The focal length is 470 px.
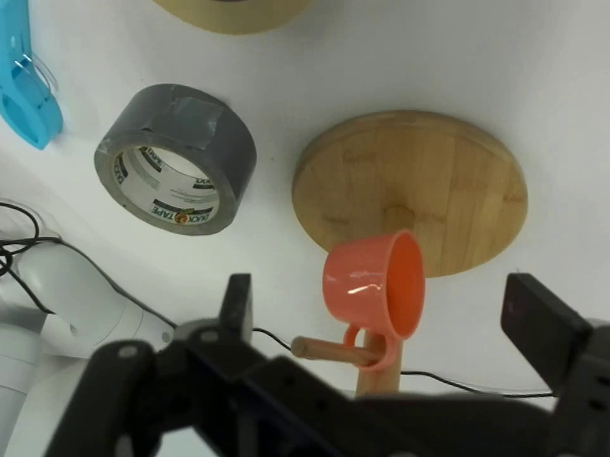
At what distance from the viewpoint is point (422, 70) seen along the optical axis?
26.2cm

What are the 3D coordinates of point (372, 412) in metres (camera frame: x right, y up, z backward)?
(0.012, -0.033, -0.083)

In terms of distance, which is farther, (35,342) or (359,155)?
(35,342)

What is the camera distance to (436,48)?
0.250 m

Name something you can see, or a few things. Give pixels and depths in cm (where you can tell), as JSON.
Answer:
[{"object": "beige tape ring", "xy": [239, 16]}, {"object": "wooden stand", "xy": [448, 191], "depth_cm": 29.8}, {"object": "grey tape roll", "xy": [201, 127], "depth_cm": 27.8}, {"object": "light blue clothespin", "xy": [4, 73], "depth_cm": 29.6}]

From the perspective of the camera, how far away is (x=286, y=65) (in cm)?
27.6

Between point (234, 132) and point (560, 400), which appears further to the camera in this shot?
point (234, 132)

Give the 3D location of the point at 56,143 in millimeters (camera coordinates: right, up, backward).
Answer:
(-204, 70, -374)

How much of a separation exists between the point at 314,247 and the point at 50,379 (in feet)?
2.202

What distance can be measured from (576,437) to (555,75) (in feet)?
0.736

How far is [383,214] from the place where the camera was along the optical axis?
0.326 metres

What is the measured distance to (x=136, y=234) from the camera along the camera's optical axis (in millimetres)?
455

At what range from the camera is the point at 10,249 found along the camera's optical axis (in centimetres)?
50.6

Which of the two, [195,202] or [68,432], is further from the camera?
[195,202]

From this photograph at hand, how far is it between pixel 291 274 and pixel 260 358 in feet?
1.145

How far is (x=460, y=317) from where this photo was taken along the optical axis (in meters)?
0.443

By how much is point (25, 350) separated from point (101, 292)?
0.097 meters

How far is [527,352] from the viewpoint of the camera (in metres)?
0.147
